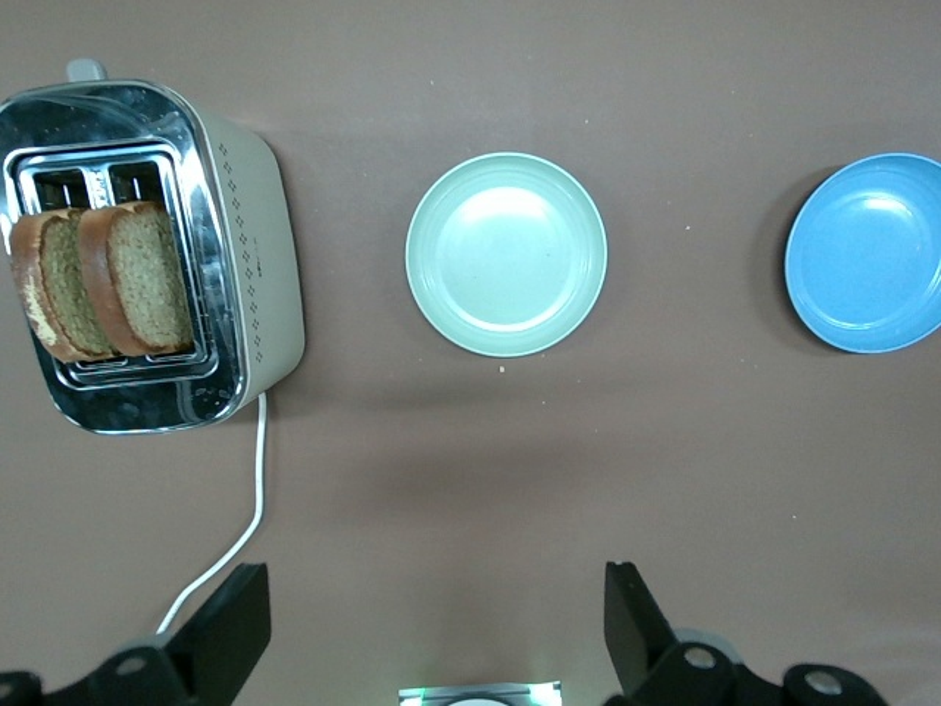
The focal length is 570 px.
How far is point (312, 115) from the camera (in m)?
0.55
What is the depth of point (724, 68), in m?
0.55
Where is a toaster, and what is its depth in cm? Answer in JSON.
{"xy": [258, 236], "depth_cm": 46.7}
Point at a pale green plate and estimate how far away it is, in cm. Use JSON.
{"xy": [507, 253], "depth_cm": 57.7}
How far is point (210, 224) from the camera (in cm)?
40.1
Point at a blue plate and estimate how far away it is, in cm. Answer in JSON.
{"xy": [868, 253], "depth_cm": 57.9}
